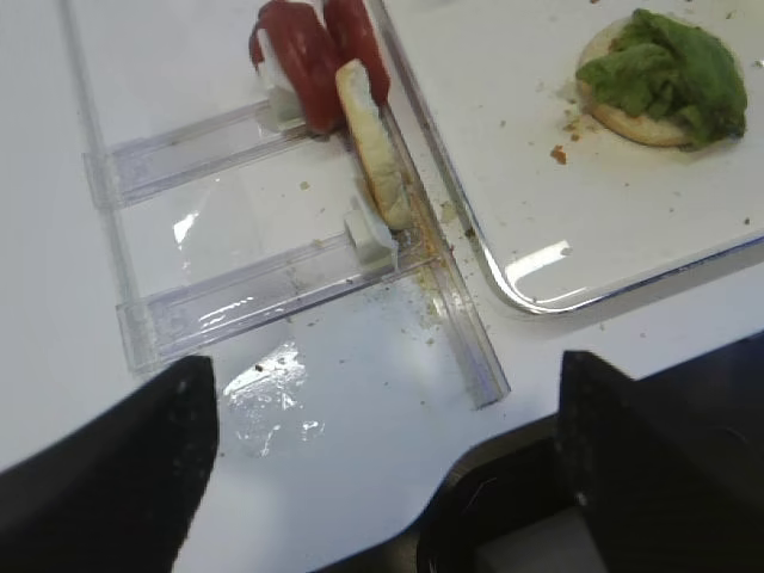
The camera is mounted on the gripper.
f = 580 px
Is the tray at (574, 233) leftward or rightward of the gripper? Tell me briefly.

From what I can see, right.

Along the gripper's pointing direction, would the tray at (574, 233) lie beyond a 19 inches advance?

no

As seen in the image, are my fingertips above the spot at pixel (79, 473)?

Yes.

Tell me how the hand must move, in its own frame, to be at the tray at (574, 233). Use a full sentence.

Go 4.3 inches to the right, 1.5 inches down and 8.3 inches forward.

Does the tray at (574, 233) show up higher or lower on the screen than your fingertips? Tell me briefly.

In the photo, the tray at (574, 233) appears higher than the fingertips.

